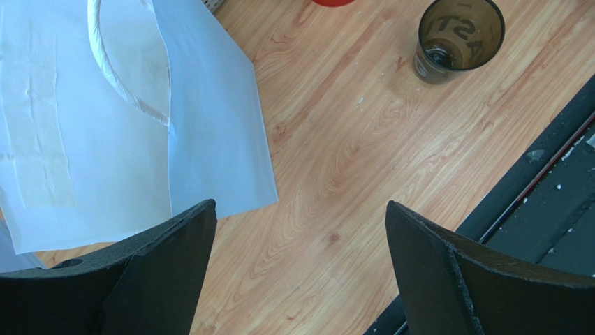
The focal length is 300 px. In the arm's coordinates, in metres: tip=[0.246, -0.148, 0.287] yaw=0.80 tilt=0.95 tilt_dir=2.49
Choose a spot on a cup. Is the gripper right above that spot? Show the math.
Cup: pixel (461, 24)
Going straight down, the gripper lands at: (333, 195)
Gap right in the picture ≈ 0.159 m
Gap up in the picture ≈ 0.213 m
Picture right, in the arm's axes = (cos(yaw), sin(yaw)) = (cos(0.80), sin(0.80)) = (0.697, 0.717)
Picture up, in the arm's axes = (-sin(yaw), cos(yaw)) = (-0.717, 0.697)
Move = gap right × picture right + gap up × picture up = 0.159 × (0.697, 0.717) + 0.213 × (-0.717, 0.697) = (-0.042, 0.262) m
Goal = tip + move = (0.246, -0.148) + (-0.042, 0.262) = (0.204, 0.114) m
Length of the move = √((-0.042)² + 0.262²) = 0.265 m
Lined up (within 0.02 m)? 0.265 ≥ 0.02, so no
